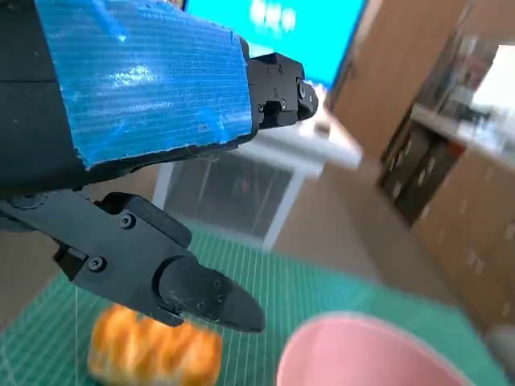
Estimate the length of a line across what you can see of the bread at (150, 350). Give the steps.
True size ~ 10.2 cm
Edges: (91, 341), (220, 362)
Size in pixels = sqrt((220 - 91)**2 + (362 - 341)**2) = 131 px
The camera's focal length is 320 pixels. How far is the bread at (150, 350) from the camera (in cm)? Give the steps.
Distance from the camera = focal length * true size / size in pixels = 320 * 10.2 / 131 = 24.9 cm
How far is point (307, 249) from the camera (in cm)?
164.4
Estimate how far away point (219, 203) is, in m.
1.36
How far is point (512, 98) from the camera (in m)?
2.21
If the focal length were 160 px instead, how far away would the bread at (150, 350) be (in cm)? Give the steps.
Distance from the camera = focal length * true size / size in pixels = 160 * 10.2 / 131 = 12.5 cm
